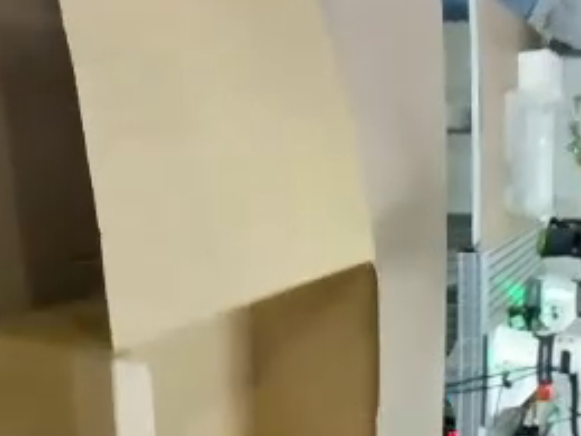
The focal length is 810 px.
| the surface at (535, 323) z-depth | 201.3 centimetres |
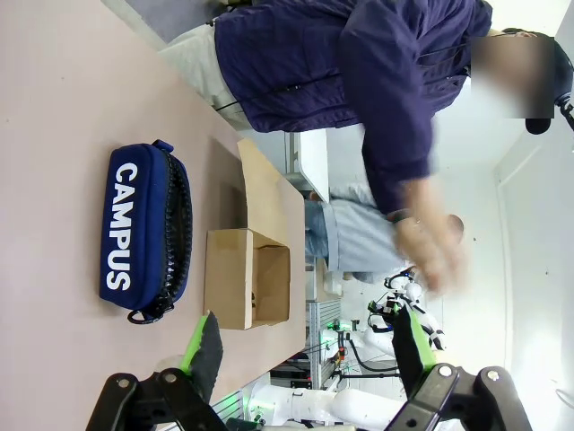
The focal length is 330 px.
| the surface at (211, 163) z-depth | 64.0 centimetres |
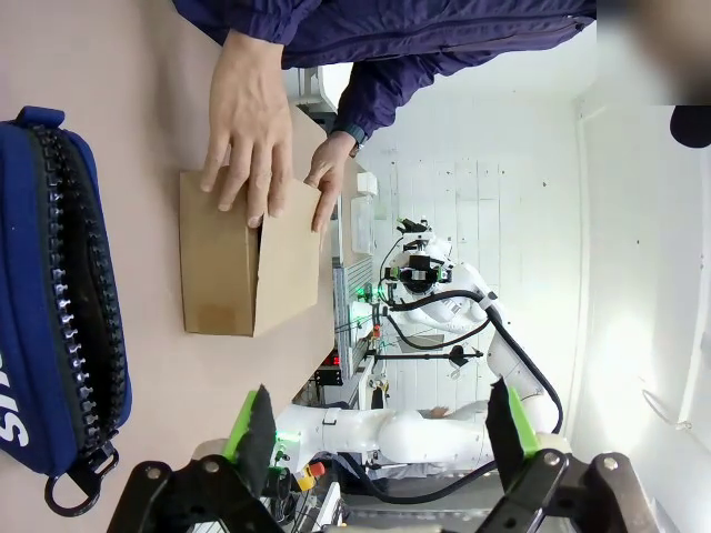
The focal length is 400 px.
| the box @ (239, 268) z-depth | 40.1 centimetres |
